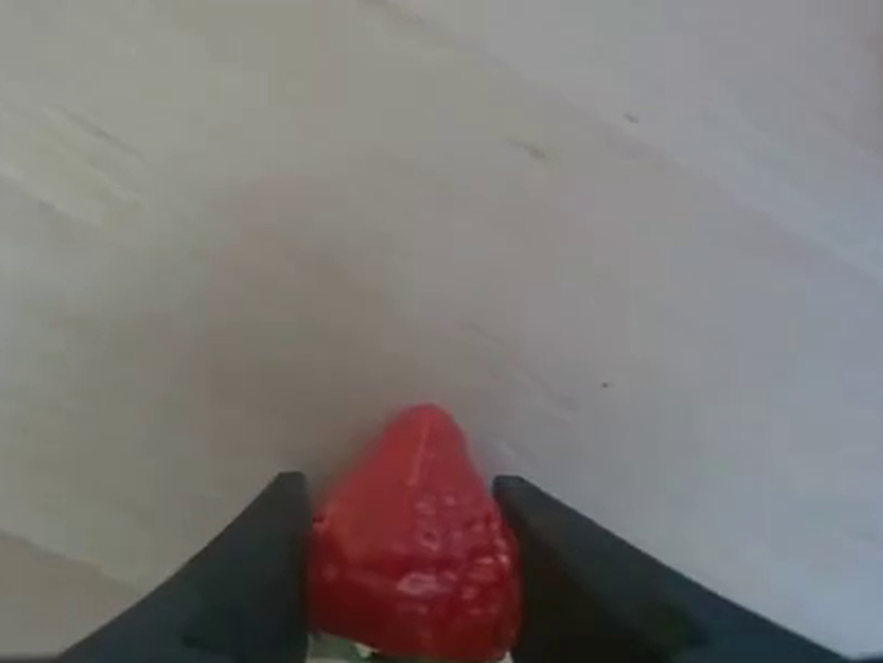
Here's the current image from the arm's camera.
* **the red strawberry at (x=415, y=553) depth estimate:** 8.2 cm
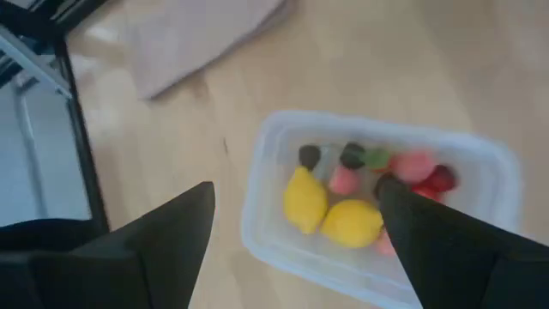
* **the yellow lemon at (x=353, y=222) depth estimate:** 22.4 cm
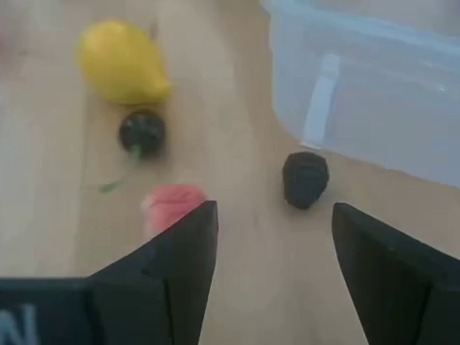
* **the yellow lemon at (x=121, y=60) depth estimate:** 15.2 cm
